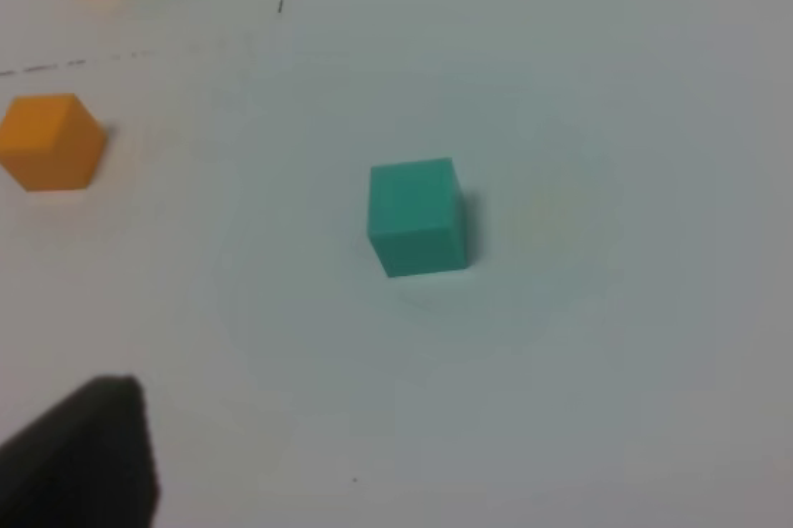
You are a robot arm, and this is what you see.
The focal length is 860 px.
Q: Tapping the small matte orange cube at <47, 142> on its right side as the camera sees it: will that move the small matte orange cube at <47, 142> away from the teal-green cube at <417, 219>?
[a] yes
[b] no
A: a
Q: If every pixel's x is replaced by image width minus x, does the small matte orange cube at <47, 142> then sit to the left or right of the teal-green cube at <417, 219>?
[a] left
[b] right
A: b
